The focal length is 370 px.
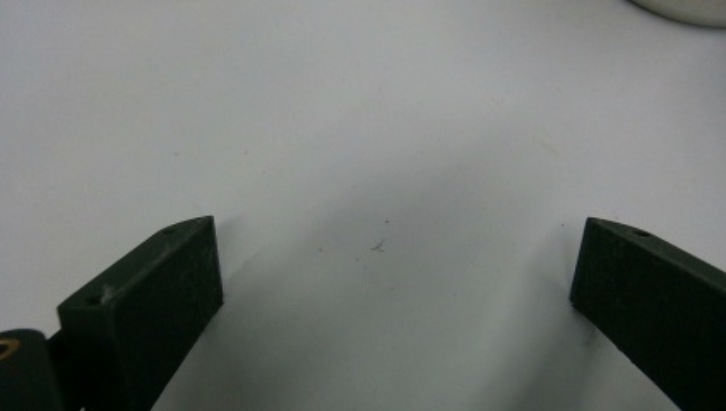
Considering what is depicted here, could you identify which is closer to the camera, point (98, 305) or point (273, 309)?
point (98, 305)

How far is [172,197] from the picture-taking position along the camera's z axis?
0.368ft

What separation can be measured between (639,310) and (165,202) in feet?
0.395

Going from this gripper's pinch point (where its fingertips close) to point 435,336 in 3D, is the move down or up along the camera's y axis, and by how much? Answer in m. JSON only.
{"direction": "down", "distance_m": 0.026}

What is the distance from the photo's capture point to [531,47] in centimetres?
14.0

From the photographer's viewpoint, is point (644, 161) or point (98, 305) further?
point (644, 161)

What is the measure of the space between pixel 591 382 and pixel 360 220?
7.1 centimetres

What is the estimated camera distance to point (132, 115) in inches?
4.97

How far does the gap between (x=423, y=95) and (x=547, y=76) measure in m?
0.046

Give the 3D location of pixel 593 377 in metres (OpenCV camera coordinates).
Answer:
(0.056, 0.042, 0.090)

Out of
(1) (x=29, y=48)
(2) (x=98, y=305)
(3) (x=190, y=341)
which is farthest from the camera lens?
(1) (x=29, y=48)

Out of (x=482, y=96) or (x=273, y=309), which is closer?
(x=273, y=309)

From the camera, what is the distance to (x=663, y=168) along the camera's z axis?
0.382ft

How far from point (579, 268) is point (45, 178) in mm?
154

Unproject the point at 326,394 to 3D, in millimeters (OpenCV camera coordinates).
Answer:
(-9, 45, 89)

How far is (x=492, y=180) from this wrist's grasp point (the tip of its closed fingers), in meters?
0.034

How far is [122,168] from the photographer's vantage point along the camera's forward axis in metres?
0.117

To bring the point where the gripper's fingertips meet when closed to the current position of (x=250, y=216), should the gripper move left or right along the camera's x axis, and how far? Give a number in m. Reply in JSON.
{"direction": "left", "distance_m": 0.043}

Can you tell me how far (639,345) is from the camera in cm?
6.8

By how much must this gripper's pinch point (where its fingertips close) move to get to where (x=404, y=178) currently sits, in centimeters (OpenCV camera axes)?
(0.3, -1.6, 0.2)

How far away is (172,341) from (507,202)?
9.3 centimetres

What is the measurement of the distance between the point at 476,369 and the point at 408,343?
0.018 meters

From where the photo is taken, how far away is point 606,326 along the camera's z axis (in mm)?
76

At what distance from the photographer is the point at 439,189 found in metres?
0.114

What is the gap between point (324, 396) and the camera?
89 mm

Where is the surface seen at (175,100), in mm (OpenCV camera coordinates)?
(-66, -37, 129)

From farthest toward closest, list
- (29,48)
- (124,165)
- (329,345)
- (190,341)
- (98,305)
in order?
(29,48) → (124,165) → (329,345) → (190,341) → (98,305)
